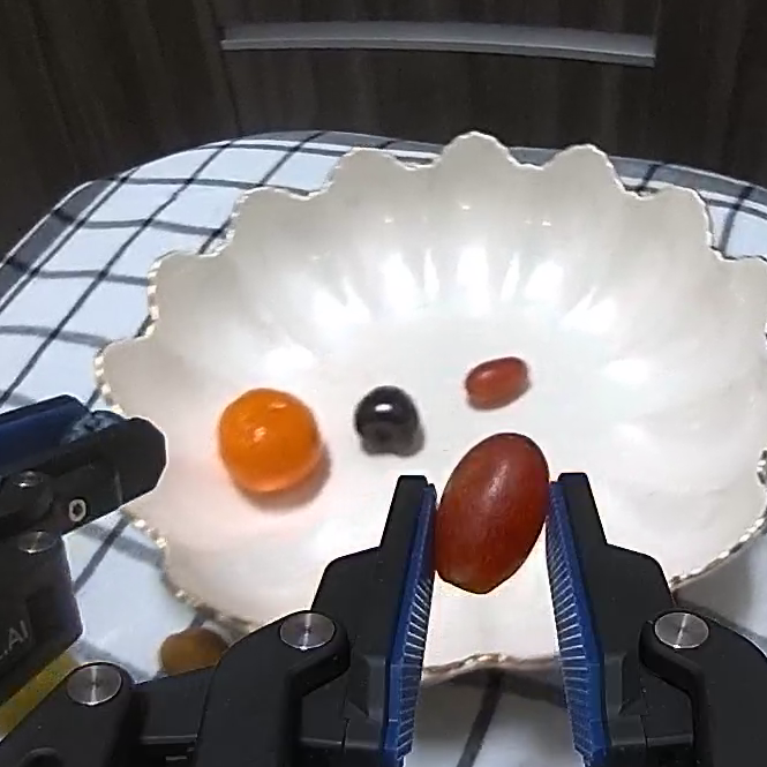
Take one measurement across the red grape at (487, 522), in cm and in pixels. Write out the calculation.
Physical size ≈ 2.9 cm
Edge pixels: (466, 591), (516, 434)
Apparent size = √((516 - 466)² + (591 - 434)²) = 165 px
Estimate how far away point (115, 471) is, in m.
0.142
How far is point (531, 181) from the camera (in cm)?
37.1
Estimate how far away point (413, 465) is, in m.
0.297
